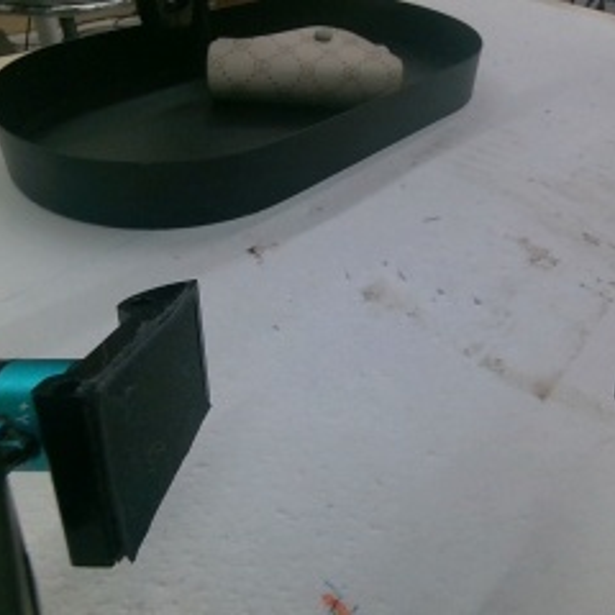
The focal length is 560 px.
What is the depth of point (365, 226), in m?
0.241
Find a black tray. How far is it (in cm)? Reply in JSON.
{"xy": [219, 162], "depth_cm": 21.6}
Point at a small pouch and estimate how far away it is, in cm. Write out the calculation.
Position in the image: (316, 65)
Endpoints: (208, 66), (401, 66)
Apparent size = 401 - 208 = 193 px
True size ≈ 10.6 cm
Depth = focal length * true size / apparent size = 560 * 10.6 / 193 = 30.8 cm
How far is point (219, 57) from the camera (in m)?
0.300
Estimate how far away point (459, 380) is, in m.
0.180
